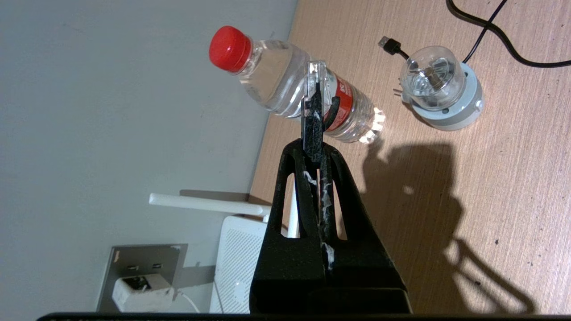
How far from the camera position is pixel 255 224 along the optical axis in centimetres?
46.5

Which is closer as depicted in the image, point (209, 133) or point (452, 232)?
point (452, 232)

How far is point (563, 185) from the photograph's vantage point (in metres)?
0.250

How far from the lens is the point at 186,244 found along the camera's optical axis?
18.09 inches

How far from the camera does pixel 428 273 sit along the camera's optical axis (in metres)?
0.317

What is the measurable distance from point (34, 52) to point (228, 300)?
42.6 centimetres

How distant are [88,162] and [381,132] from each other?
36.7cm

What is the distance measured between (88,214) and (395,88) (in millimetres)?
419

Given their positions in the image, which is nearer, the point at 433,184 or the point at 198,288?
the point at 433,184

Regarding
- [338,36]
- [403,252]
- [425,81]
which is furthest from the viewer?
[338,36]

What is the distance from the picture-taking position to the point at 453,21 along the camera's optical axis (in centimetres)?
32.4

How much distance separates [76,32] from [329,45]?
0.333 m

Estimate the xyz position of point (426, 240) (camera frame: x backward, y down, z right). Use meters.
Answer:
(-0.322, 0.085, 0.159)

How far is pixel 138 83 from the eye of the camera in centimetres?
37.3

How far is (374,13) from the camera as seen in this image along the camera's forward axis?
403 millimetres

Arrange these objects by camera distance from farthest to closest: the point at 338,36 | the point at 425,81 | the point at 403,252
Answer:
1. the point at 338,36
2. the point at 403,252
3. the point at 425,81

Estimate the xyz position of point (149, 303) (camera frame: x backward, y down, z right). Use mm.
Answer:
(-382, 185, -181)

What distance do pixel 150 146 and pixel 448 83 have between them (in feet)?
1.191

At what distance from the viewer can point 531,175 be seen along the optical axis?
26.5 centimetres

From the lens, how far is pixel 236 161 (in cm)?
50.0

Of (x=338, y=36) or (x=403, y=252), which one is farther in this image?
(x=338, y=36)

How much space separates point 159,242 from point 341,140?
11.94 inches

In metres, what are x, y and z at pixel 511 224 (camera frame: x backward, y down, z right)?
(-0.272, 0.057, 0.214)
